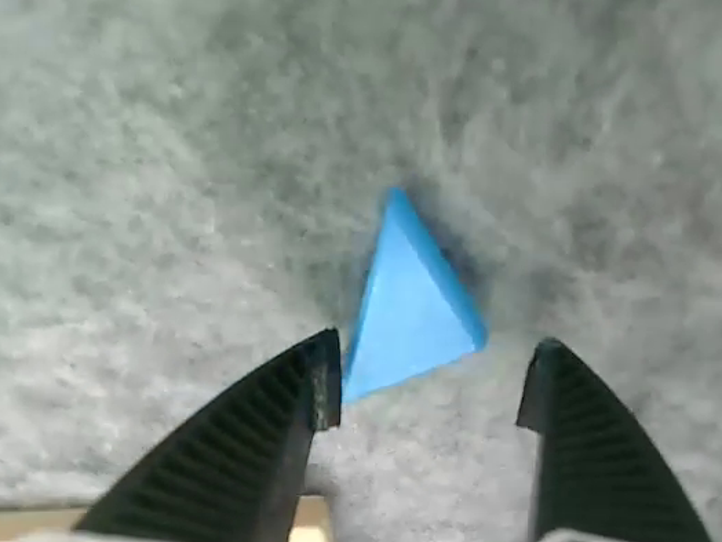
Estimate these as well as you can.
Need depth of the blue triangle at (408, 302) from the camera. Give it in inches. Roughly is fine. 4 in
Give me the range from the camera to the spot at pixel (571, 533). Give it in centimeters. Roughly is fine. 8 cm
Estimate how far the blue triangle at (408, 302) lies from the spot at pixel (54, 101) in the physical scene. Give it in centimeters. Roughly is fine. 7 cm
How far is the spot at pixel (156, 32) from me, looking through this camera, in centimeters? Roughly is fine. 10 cm
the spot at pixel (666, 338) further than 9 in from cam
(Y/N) N
